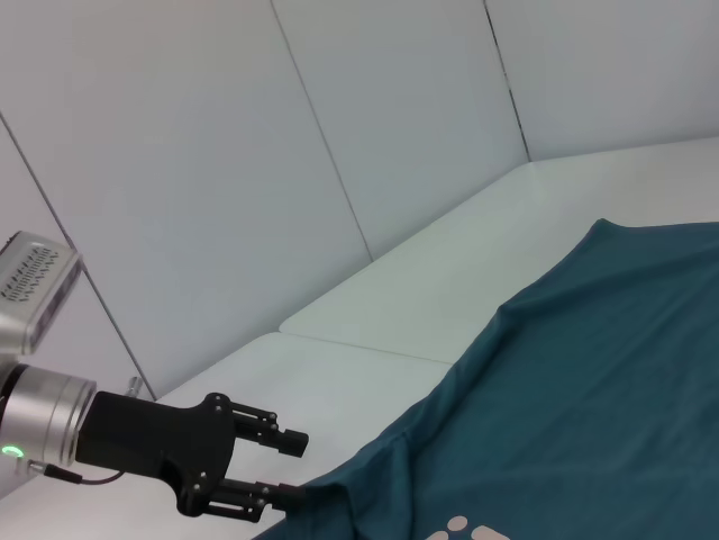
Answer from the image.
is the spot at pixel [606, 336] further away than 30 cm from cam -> Yes
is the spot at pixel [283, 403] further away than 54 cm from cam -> Yes
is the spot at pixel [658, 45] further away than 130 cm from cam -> No
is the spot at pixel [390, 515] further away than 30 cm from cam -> Yes
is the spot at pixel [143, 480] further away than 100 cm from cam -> No
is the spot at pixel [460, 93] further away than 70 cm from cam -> Yes
